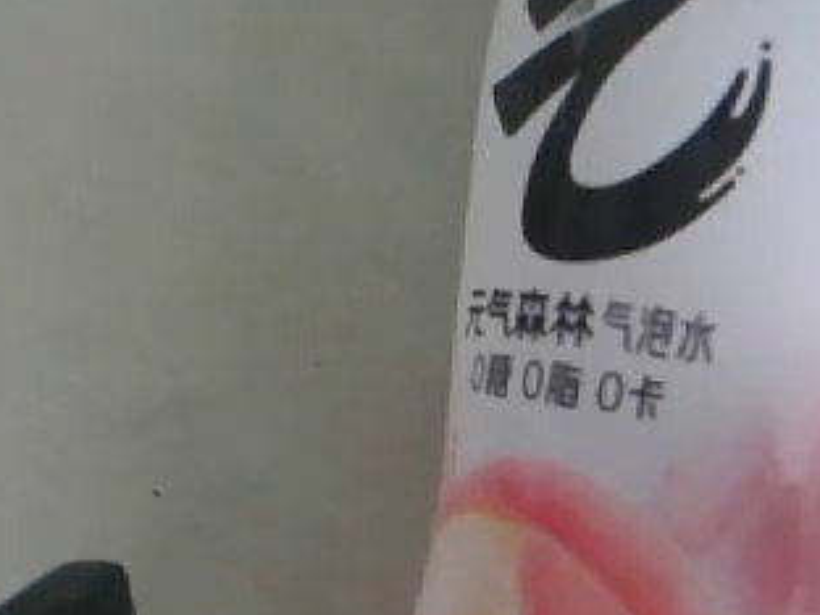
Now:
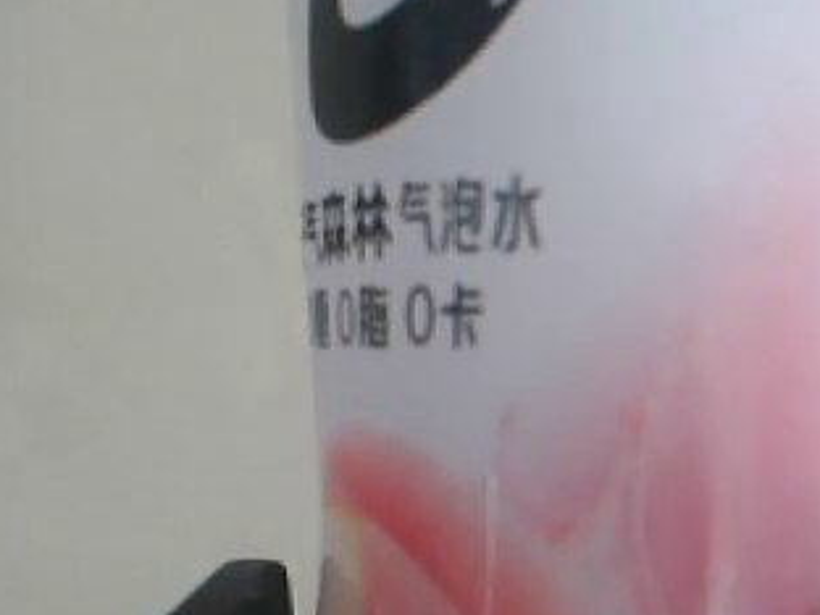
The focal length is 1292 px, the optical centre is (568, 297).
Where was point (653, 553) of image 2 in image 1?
moved
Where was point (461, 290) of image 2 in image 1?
moved
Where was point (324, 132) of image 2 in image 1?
moved
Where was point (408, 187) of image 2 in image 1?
moved
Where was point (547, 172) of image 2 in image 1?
moved
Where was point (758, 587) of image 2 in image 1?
moved
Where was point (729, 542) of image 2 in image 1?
moved
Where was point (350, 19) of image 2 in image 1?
moved
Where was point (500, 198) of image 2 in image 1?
moved
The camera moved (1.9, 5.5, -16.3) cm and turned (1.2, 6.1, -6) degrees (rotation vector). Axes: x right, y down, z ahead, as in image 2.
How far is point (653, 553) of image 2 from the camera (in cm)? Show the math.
Same point in image 1: it moved, so can't triangulate
Estimated depth: about 9.4 cm
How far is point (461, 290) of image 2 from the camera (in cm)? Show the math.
Same point in image 1: it moved, so can't triangulate
Estimated depth: about 9.6 cm
